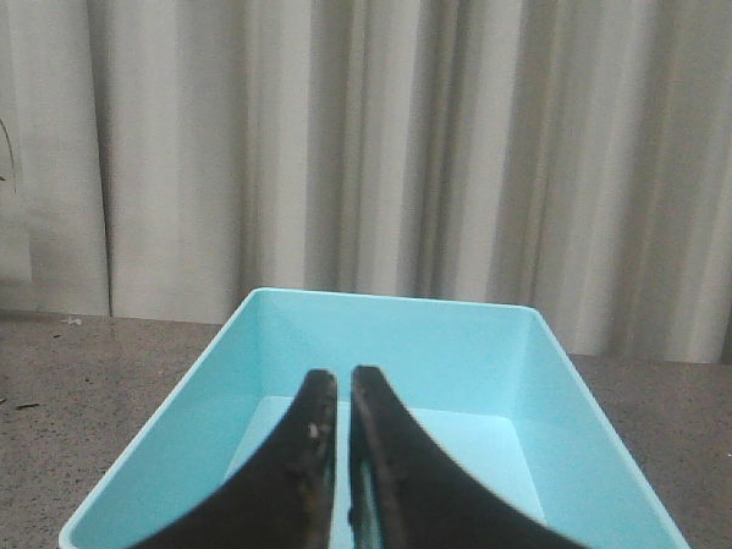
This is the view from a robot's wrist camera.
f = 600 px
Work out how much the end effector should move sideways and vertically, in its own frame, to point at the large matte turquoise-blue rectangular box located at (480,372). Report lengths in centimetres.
Move 12.5 cm to the right and 19.3 cm down.
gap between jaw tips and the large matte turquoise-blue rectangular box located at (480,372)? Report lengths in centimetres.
I estimate 42.4 cm.
